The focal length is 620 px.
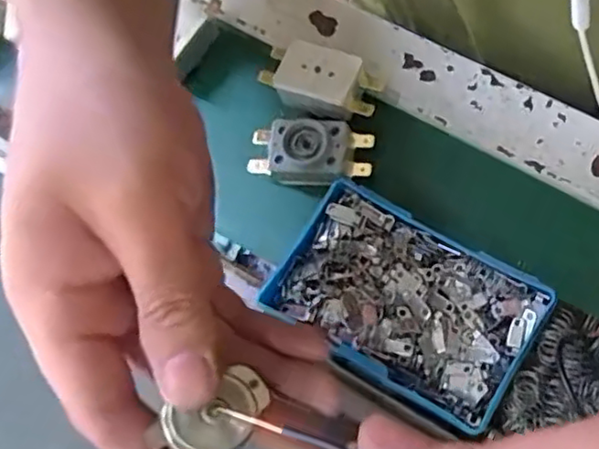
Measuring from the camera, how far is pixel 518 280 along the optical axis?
25.5 centimetres

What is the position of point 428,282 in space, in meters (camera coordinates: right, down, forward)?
(0.059, 0.026, 0.273)

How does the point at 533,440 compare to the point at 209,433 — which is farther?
the point at 209,433

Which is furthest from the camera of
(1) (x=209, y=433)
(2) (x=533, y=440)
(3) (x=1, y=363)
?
(3) (x=1, y=363)

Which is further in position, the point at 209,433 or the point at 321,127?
the point at 321,127

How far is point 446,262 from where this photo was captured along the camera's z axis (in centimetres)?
27.1

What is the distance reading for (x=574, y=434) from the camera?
0.113 m

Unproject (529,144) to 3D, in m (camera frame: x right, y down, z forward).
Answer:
(0.113, -0.039, 0.291)

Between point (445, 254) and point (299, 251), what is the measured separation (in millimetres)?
66

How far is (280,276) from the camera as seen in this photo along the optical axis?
0.290 m

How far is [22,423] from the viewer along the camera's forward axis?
29.6cm

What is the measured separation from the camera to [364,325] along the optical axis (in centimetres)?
27.7

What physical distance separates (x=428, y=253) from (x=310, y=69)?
11.0cm

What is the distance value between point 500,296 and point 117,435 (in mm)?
157

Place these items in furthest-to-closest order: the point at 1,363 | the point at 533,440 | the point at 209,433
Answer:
the point at 1,363, the point at 209,433, the point at 533,440

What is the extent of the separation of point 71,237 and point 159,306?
3.0 cm

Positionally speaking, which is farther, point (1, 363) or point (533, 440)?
point (1, 363)

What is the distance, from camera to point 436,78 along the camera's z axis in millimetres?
319

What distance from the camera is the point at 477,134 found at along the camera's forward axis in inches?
11.86

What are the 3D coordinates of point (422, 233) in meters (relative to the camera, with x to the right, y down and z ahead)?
(0.057, 0.004, 0.277)

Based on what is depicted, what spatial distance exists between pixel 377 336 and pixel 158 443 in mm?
116

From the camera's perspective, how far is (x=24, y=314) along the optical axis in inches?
7.49

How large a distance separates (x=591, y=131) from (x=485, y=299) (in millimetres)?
101
